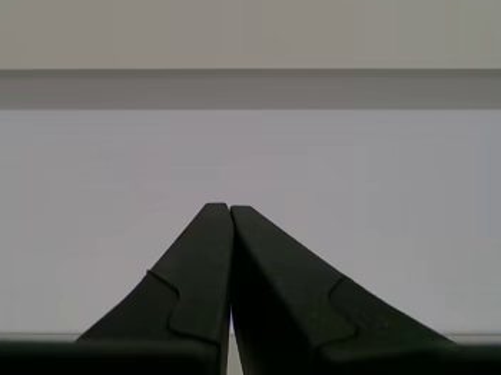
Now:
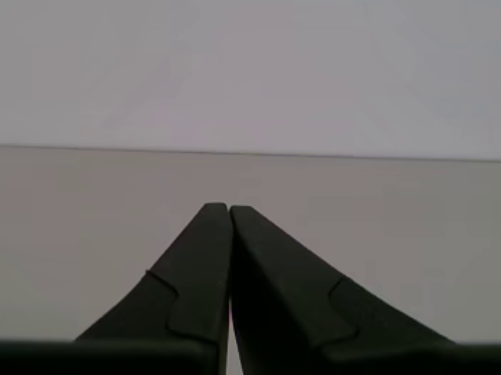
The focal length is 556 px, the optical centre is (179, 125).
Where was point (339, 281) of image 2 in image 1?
on the gripper
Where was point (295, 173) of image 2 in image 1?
hidden
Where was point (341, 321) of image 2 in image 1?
on the gripper
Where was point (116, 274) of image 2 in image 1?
out of view
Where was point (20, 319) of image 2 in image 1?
out of view
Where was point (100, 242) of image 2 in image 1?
out of view
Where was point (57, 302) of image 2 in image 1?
out of view
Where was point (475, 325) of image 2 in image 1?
out of view
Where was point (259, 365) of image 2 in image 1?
on the gripper
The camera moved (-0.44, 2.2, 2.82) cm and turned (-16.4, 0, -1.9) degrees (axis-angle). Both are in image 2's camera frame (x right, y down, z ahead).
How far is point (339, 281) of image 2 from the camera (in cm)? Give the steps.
In image 1: it moves with the camera, so can't triangulate
Depth ~ 7.1 cm
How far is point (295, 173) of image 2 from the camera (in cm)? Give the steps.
In image 1: hidden, so can't triangulate
Depth ~ 59.3 cm
